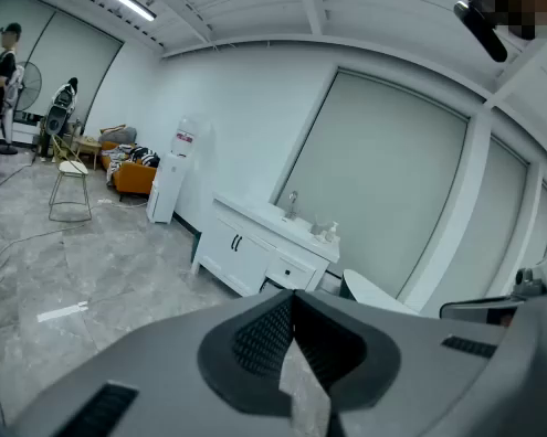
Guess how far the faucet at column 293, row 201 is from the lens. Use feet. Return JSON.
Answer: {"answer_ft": 5}
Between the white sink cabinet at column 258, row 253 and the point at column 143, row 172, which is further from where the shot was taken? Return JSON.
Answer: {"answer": "point at column 143, row 172"}
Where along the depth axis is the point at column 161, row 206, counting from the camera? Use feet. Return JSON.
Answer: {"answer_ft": 6}
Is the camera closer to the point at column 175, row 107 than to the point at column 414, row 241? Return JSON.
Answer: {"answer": false}
